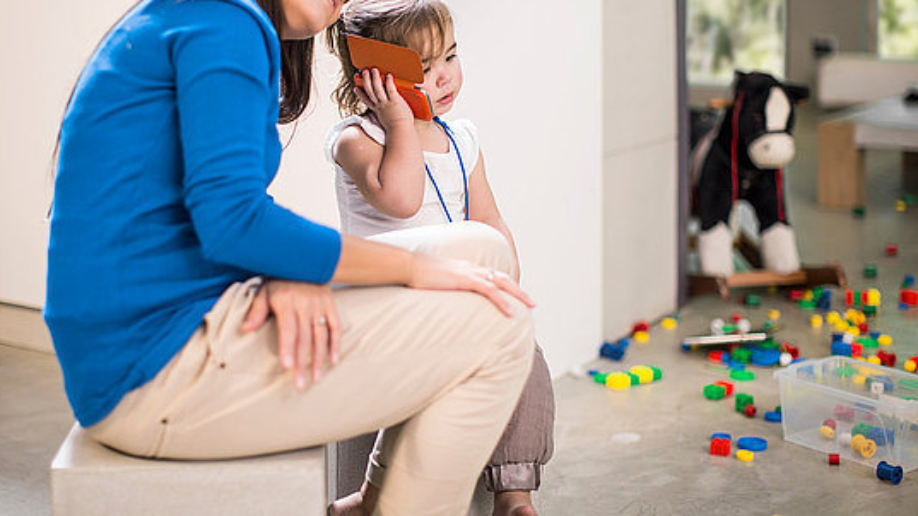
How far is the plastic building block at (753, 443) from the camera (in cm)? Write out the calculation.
Edges: (736, 443), (767, 444)
Real size ≈ 6.3 cm
Size in the image = sqrt((767 - 736)^2 + (444 - 443)^2) = 31 px
Focal length ≈ 1220 px
Depth = focal length * real size / size in the image = 1220 * 6.3 / 31 = 247.9 cm
